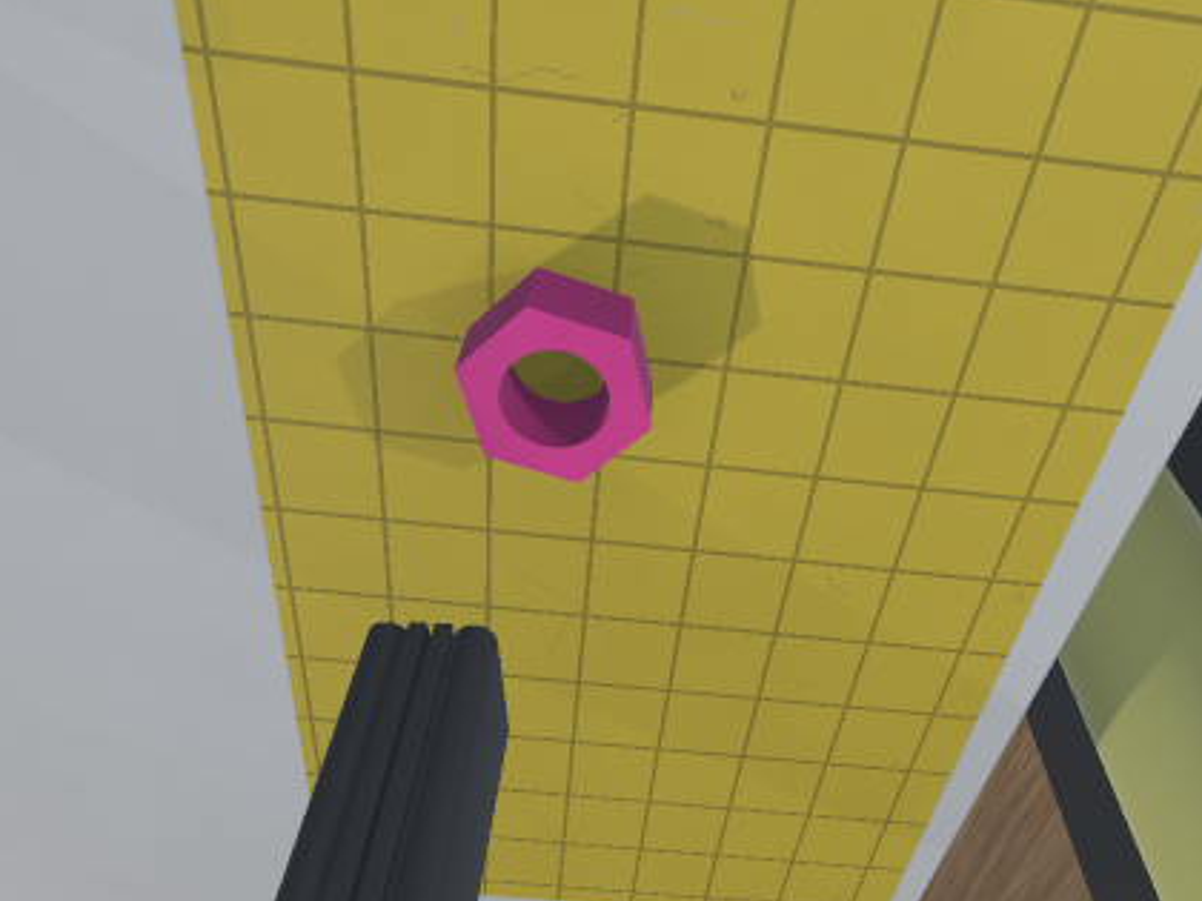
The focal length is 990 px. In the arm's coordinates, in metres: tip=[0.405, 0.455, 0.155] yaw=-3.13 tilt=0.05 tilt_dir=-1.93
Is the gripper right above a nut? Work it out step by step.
Nut: at (533, 416)
Spot straight below the gripper: (554, 233)
Error right in the picture: about -0.005 m
Error up in the picture: about -0.039 m
Picture right, in the arm's axes = (cos(yaw), sin(yaw)) = (cos(-3.13), sin(-3.13)) = (-1.000, -0.012)
Picture up, in the arm's axes = (-sin(yaw), cos(yaw)) = (0.012, -1.000)
Move = error right * picture right + error up * picture up = -0.005 * (-1.000, -0.012) + (-0.039) * (0.012, -1.000) = (0.005, 0.039) m
Goal = tip + move = (0.405, 0.455) + (0.005, 0.039) = (0.410, 0.494) m
Distance to move = sqrt(0.005^2 + 0.039^2) = 0.039 m
Lined up (within 0.02 m)? 0.039 >= 0.02, so no
